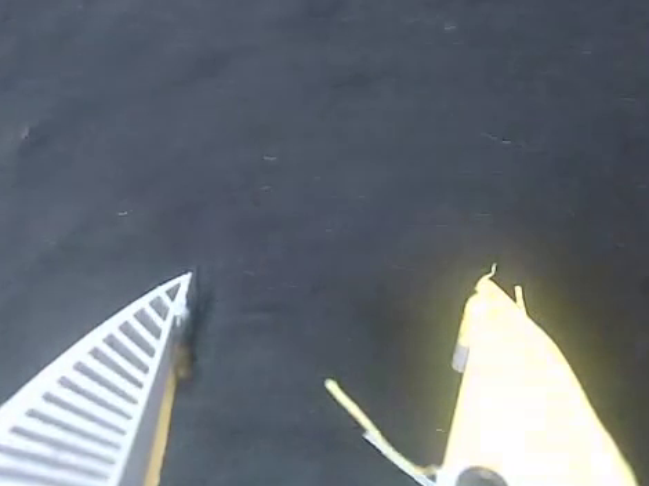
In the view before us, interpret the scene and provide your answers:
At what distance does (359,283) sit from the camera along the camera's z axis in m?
0.22

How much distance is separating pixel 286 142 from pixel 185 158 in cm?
3.6

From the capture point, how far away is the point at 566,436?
9.2cm

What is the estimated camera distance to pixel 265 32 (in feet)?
0.72

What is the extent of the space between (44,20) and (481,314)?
0.18 m

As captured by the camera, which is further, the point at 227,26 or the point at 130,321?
the point at 227,26

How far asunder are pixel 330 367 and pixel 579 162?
0.375 ft

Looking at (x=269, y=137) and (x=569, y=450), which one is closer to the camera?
(x=569, y=450)

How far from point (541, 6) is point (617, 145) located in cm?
5.7

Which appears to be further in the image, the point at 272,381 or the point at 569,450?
the point at 272,381

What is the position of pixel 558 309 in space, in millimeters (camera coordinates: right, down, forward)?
(81, 23, 231)

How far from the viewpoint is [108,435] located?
0.09 metres

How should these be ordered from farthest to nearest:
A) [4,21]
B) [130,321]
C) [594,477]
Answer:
[4,21] > [130,321] > [594,477]

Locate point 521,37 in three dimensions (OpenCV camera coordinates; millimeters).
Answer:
(71, -74, 230)

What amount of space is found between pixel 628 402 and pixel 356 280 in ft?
0.34

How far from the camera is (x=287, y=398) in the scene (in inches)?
8.72

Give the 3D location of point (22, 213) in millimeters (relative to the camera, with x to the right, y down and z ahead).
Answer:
(-105, -10, 211)

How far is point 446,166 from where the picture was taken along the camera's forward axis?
0.23m

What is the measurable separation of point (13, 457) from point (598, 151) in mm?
214

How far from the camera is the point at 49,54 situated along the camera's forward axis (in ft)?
0.69

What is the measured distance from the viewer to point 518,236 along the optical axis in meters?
0.23

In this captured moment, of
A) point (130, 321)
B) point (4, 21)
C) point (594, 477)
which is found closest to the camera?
point (594, 477)

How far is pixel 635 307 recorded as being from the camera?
0.768 feet
